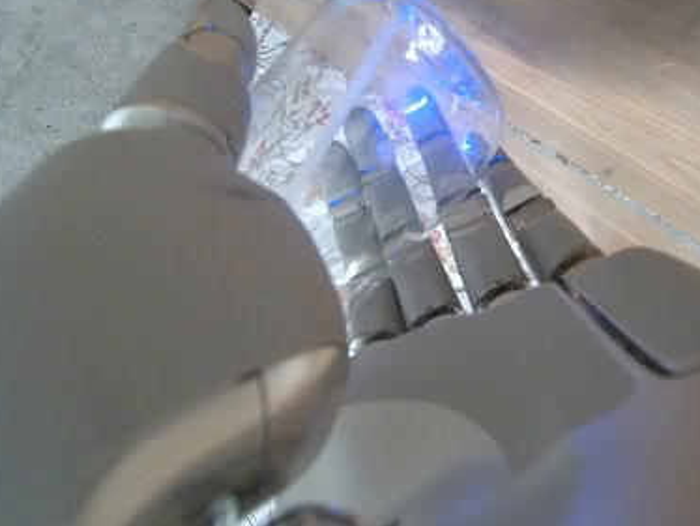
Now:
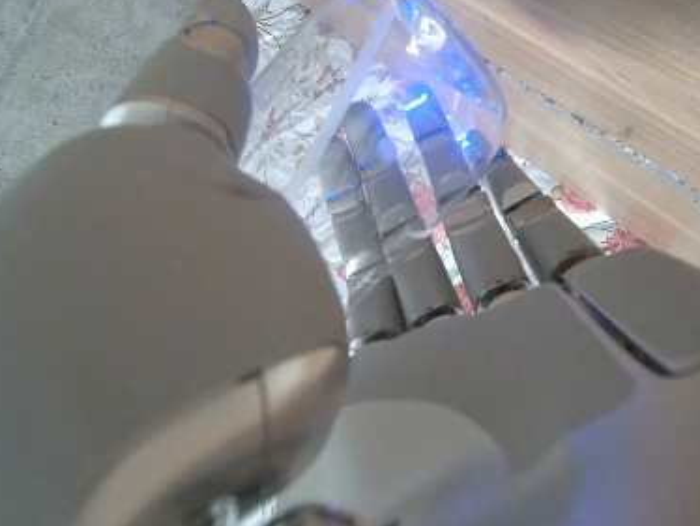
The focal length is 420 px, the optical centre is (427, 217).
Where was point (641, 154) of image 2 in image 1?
[620, 192]
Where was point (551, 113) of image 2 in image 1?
[536, 151]
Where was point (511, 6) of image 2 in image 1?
[500, 62]
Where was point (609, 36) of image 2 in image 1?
[587, 94]
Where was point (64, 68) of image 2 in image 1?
[58, 100]
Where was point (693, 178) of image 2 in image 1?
[668, 215]
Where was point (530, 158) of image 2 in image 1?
hidden
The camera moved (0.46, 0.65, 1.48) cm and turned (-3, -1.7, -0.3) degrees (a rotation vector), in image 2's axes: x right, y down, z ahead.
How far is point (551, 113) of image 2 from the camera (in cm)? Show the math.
Match in image 1: (536, 151)
Lens distortion: small, but non-square pixels can throw off triangulation
Depth ≈ 30.7 cm
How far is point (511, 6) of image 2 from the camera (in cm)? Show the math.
Match in image 1: (500, 62)
Lens distortion: small, but non-square pixels can throw off triangulation
Depth ≈ 20.3 cm
